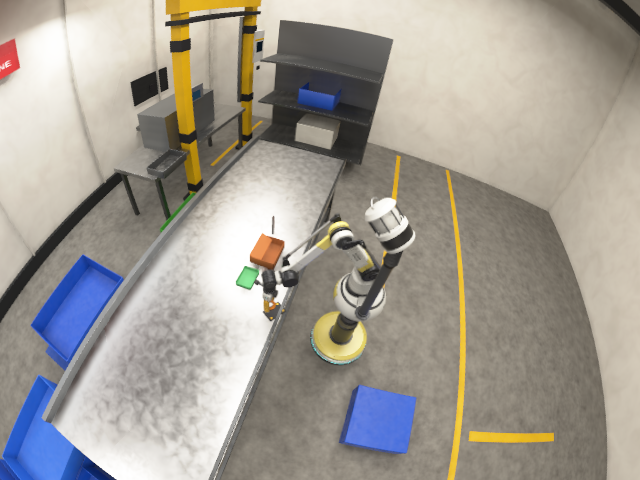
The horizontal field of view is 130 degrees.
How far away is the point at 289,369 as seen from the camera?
7.257 feet

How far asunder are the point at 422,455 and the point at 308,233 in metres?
2.11

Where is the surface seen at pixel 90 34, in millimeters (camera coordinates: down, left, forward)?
(-2463, 2751, 1931)

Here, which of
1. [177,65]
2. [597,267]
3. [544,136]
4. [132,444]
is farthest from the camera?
[544,136]

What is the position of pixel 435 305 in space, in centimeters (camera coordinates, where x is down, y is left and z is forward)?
(71.3, -125.7, 284.9)

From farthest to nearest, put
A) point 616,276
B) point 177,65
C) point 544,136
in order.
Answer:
point 544,136 > point 616,276 > point 177,65

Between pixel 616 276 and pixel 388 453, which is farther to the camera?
pixel 616 276

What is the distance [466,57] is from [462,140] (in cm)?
155.4

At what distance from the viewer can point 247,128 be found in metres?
4.12

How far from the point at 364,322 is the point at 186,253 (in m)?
1.72

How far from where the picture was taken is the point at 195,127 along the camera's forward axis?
3.07 metres

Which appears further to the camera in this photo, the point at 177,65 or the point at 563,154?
the point at 563,154

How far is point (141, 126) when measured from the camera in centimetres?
260.3

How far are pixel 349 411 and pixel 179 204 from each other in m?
3.07

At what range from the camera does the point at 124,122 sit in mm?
3203

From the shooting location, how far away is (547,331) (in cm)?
273.1

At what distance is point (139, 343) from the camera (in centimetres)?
134.5

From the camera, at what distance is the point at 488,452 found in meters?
1.76

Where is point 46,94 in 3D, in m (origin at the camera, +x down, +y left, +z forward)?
(-1.610, 3.026, 1.766)

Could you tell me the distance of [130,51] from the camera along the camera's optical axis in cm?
268.6

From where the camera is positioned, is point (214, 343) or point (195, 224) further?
point (195, 224)

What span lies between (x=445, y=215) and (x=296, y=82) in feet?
9.84

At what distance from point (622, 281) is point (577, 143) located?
2771 mm
